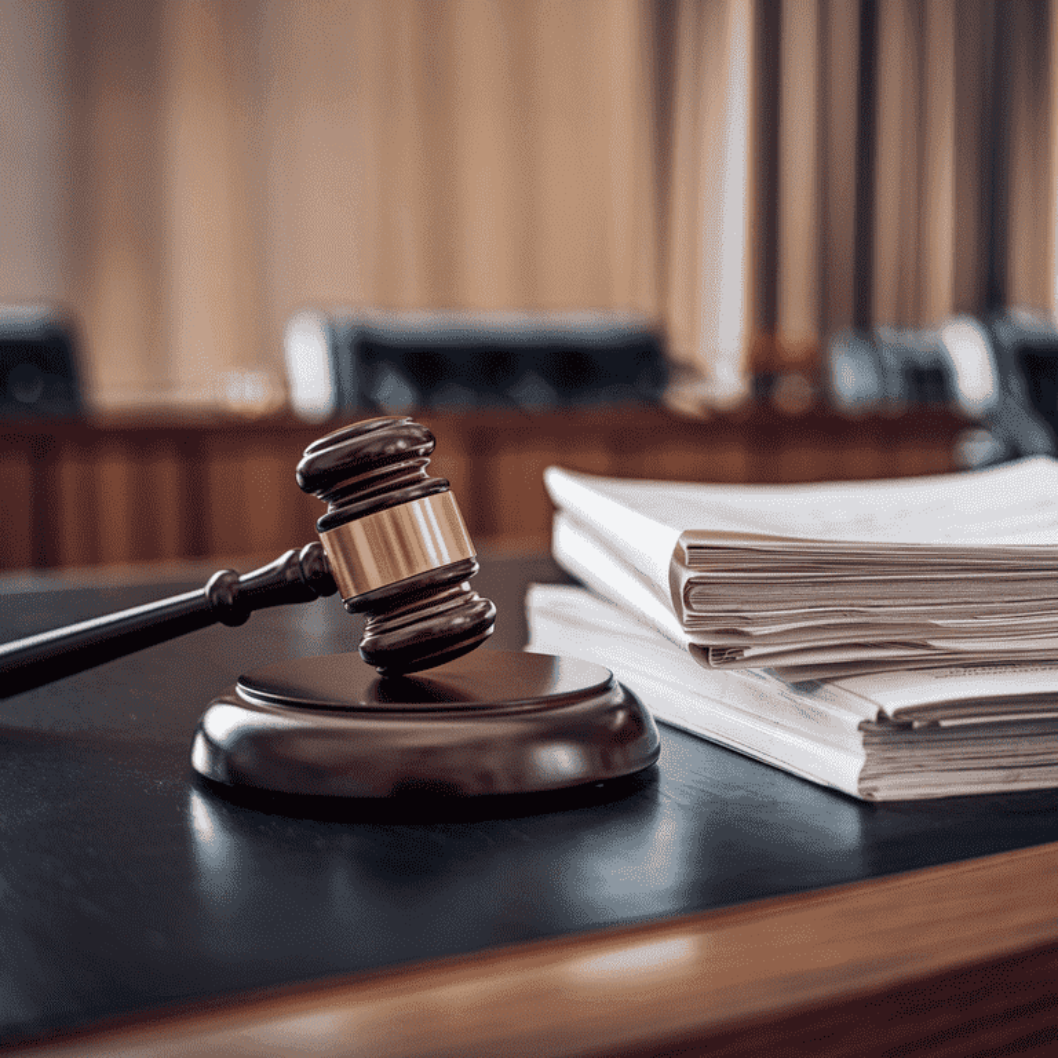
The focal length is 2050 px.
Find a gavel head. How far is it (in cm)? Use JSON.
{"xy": [397, 544], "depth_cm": 64.0}
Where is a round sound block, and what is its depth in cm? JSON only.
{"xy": [423, 728], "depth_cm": 61.1}
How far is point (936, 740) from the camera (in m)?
0.630
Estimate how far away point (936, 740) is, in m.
0.630
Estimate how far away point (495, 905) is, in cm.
53.9
